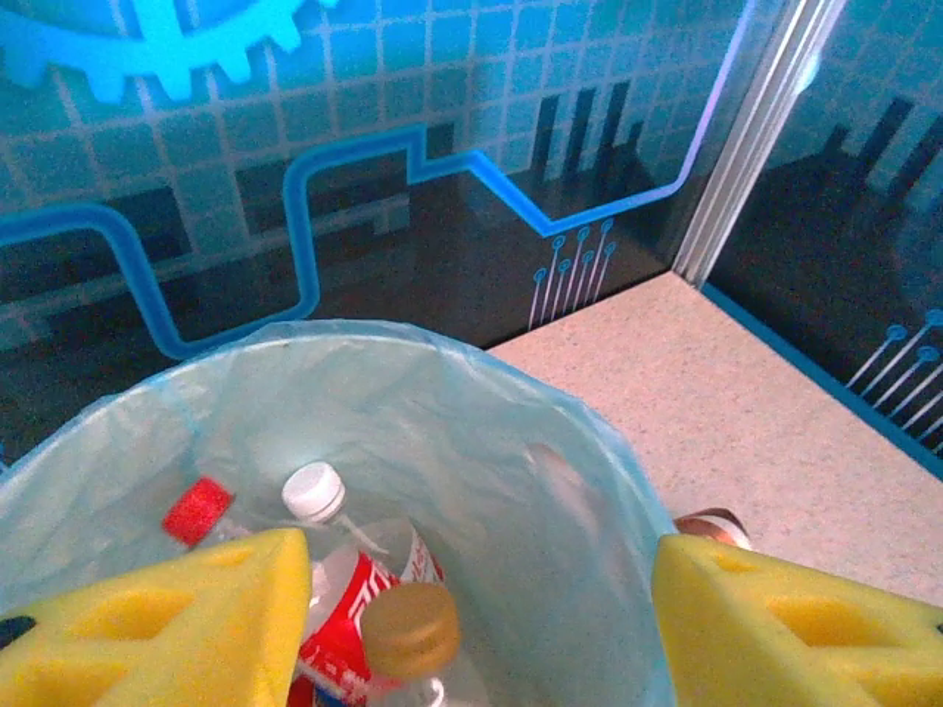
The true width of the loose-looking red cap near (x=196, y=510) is 0.020 m.
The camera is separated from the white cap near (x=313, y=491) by 0.318 m.
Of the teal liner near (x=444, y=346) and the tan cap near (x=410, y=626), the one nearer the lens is the tan cap.
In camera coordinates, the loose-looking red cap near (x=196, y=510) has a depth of 0.265 m.
